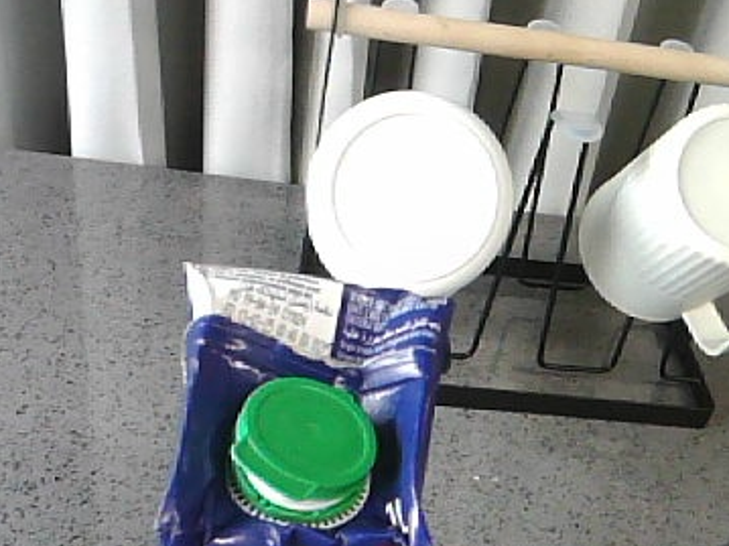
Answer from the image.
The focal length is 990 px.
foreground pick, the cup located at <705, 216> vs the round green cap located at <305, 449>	round green cap
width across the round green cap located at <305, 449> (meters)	0.029
